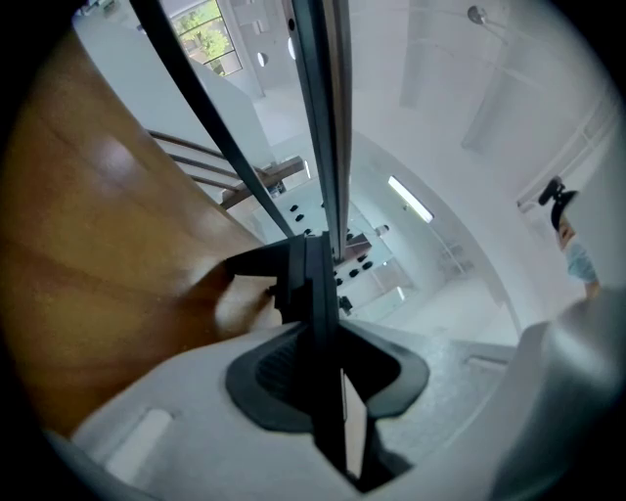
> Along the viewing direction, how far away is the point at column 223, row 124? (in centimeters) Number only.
15.6
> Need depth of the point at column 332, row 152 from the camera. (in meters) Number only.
0.320
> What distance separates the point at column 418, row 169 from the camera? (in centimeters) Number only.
154.8
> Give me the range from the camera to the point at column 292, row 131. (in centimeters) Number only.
273.9
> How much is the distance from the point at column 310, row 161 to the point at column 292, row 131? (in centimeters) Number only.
105.6
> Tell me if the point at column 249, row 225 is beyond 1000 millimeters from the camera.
Yes.
